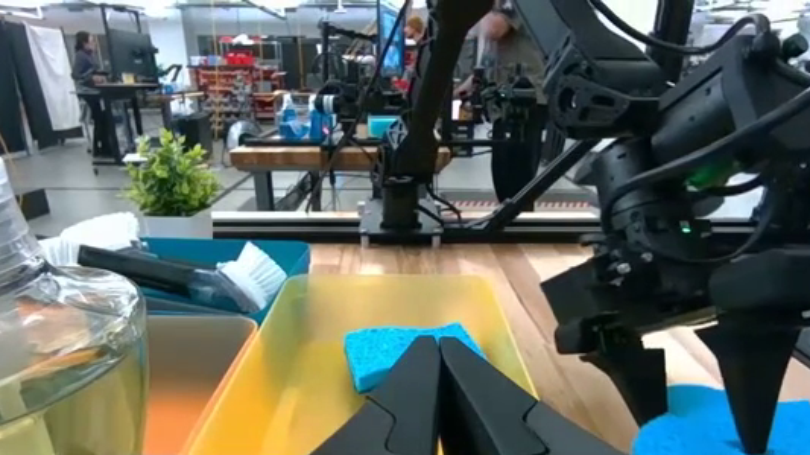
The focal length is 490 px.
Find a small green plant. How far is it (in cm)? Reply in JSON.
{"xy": [174, 189], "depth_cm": 69.9}
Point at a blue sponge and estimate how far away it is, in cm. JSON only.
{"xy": [690, 435], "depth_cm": 32.6}
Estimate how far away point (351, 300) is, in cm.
47.8
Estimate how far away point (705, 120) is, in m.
0.283
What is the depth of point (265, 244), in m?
0.639
